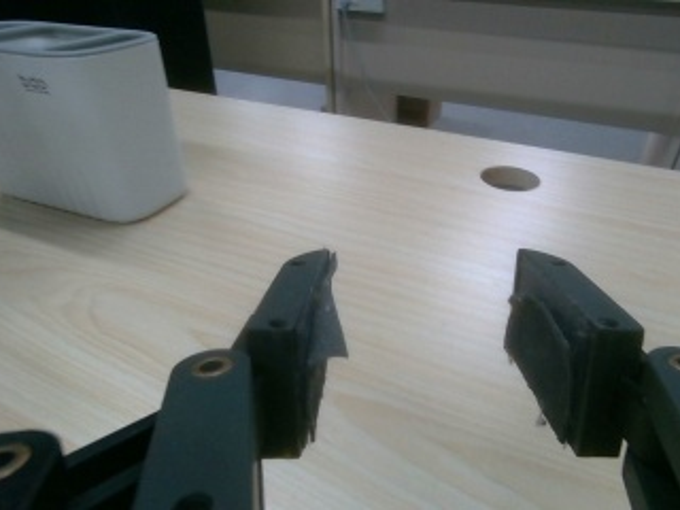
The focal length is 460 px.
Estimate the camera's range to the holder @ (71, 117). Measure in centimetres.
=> 29.1 cm.
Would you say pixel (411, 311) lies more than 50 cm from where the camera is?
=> No.
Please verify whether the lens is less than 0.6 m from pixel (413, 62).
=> No.
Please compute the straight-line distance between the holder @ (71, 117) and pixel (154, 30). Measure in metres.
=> 1.152 m.
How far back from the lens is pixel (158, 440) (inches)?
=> 2.2 in.
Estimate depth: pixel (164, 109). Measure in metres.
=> 0.325 m.
